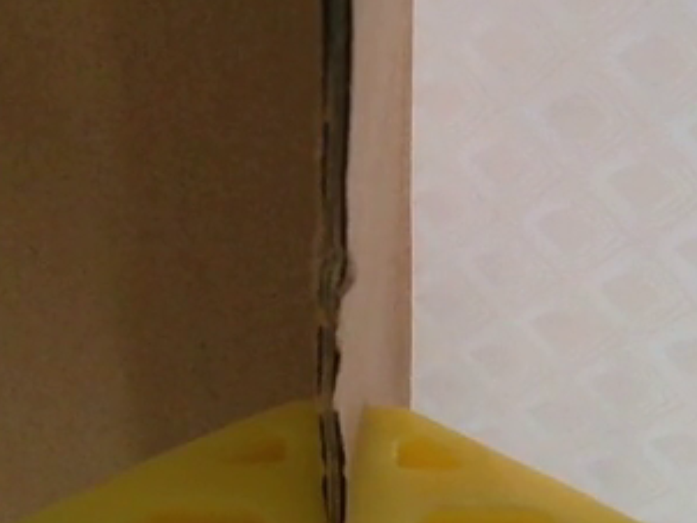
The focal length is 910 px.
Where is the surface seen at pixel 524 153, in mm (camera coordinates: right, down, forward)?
(90, -56, 465)

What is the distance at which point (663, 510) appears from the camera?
0.55 metres

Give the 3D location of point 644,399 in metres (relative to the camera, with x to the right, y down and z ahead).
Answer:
(0.163, 0.075, 0.511)

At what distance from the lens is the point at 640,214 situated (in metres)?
0.46

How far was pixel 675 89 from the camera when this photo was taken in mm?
417

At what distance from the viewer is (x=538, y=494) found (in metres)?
0.08

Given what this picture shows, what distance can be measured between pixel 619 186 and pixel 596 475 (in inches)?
7.57

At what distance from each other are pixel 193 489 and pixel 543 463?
519mm

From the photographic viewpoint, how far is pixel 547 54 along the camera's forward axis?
433 mm

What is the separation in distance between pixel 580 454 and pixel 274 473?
502mm

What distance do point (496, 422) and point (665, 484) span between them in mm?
101

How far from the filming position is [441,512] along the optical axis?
0.239ft

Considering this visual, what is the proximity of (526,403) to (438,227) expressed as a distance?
0.12m

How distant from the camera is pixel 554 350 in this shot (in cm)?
52.0

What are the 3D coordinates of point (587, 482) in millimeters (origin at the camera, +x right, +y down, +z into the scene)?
(143, 131, 559)

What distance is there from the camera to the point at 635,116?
0.43 m

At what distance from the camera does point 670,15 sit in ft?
1.31
